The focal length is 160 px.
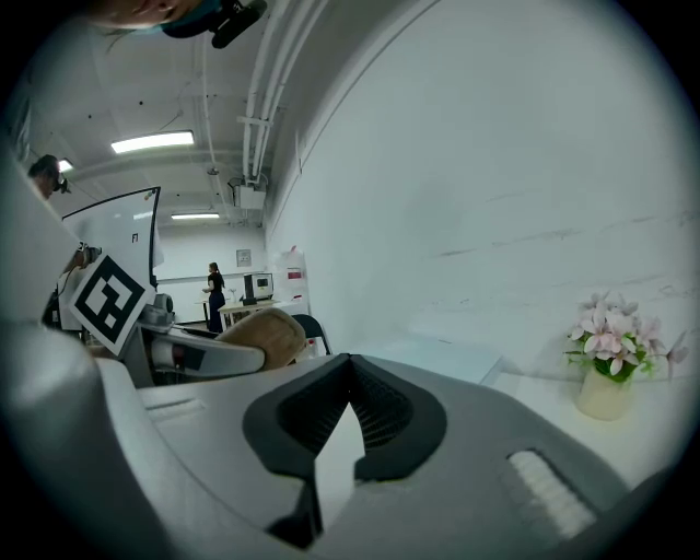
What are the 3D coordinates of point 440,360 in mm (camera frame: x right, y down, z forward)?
(204, 194, 330)

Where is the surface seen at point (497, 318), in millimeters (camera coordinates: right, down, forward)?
(347, 102, 313)

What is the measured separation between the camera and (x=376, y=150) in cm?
59.0

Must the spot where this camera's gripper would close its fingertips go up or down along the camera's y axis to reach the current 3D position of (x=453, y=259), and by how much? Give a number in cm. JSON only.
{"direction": "up", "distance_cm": 9.7}

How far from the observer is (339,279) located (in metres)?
0.943

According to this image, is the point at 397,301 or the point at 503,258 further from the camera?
the point at 397,301

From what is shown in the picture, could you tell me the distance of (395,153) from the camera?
1.692 ft

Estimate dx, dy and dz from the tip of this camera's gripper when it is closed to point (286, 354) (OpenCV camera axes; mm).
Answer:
(-66, 35, 62)

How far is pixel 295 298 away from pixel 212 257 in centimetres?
449.7

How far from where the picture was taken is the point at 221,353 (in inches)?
4.46

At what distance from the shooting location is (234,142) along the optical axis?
1970 millimetres

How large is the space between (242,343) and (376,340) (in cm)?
63.3

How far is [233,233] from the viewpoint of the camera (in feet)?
14.239

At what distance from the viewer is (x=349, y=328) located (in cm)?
89.5

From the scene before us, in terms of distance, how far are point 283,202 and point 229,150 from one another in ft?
5.368

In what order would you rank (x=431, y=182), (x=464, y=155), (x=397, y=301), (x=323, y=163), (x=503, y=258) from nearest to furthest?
1. (x=503, y=258)
2. (x=464, y=155)
3. (x=431, y=182)
4. (x=397, y=301)
5. (x=323, y=163)

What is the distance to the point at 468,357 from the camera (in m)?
0.316

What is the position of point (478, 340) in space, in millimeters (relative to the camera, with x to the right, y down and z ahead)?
(328, 167, 350)

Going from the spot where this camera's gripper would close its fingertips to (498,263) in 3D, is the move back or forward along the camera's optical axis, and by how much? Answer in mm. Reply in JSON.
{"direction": "forward", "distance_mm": 203}

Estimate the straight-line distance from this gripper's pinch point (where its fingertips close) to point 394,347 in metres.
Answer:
0.385

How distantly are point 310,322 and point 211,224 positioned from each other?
5143mm

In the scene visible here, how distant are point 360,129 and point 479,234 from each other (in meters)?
0.741

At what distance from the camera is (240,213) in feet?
12.524

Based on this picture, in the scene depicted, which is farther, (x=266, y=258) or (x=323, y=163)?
(x=266, y=258)

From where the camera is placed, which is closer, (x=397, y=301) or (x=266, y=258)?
(x=397, y=301)

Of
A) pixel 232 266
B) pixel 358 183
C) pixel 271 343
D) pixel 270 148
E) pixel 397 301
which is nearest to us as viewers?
pixel 271 343

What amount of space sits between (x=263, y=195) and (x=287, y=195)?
139.2cm
